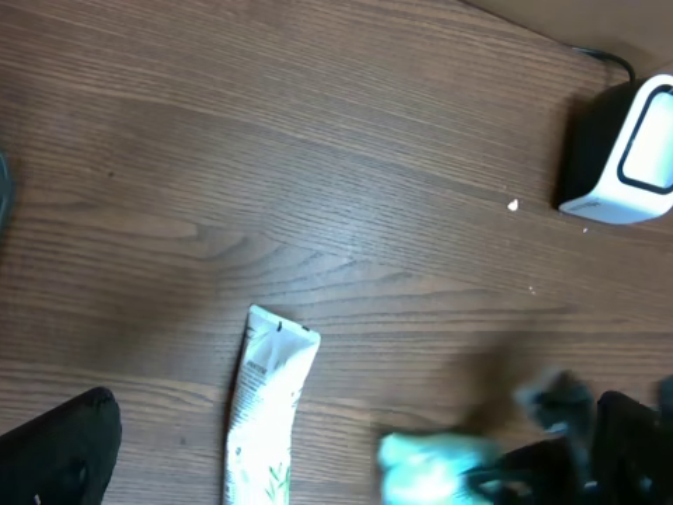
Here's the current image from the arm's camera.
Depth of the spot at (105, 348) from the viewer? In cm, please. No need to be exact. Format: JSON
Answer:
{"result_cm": 35}
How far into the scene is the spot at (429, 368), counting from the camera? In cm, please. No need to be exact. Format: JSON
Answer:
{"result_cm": 41}
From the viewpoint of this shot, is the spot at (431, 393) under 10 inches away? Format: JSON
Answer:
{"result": false}
